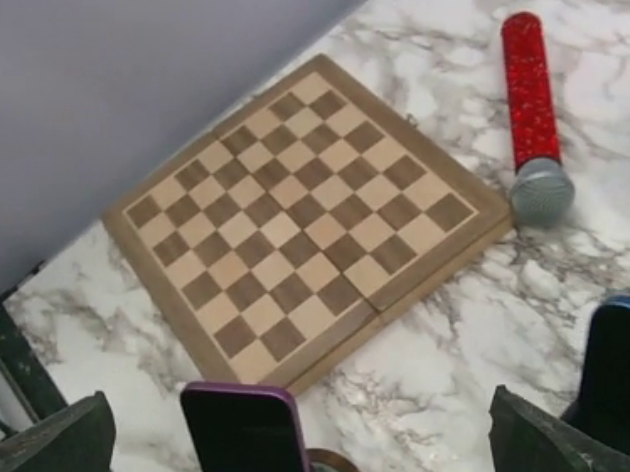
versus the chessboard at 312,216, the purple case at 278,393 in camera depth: closer
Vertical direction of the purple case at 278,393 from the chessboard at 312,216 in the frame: down
